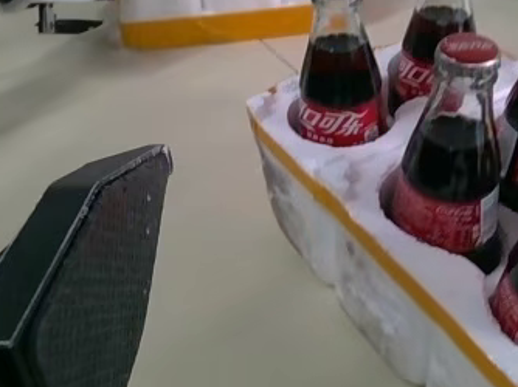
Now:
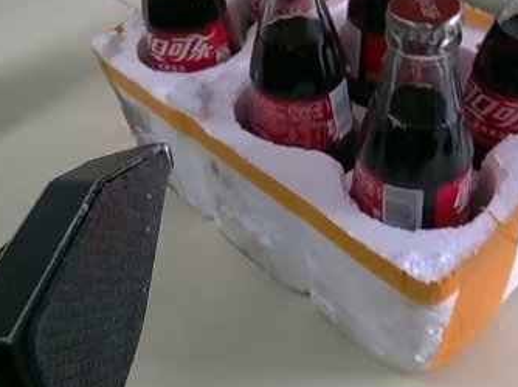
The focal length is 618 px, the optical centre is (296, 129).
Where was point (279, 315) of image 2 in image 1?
out of view
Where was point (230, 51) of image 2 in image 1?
[378, 130]
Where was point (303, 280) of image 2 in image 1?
[420, 375]
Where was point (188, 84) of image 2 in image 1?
[337, 162]
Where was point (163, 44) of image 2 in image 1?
[316, 115]
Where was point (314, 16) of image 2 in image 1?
[477, 121]
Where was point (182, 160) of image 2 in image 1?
[315, 229]
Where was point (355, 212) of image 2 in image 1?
[497, 334]
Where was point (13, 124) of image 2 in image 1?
hidden
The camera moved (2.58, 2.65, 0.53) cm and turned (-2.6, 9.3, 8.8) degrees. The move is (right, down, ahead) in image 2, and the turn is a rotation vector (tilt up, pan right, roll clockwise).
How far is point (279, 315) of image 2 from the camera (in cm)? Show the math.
Same point in image 1: out of view, so can't triangulate
Depth by eye ~ 32.7 cm
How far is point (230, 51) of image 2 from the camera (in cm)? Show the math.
Same point in image 1: (378, 130)
Lens distortion: small
Corrected for the turn = (378, 130) rotated by (2.6, -9.3, -8.8) degrees = (275, 97)
Shift in y = 97 - 51 = 46 px
Pixels from centre = 97 - 129 = -32 px
Depth = (focal length * move down - pixels from centre * move ahead) / shift = (618 * 2.65 - (-32) * 0.53) / 46 = (1637.7 - (-16.96)) / 46 = 1654.66 / 46 = 36.0 cm
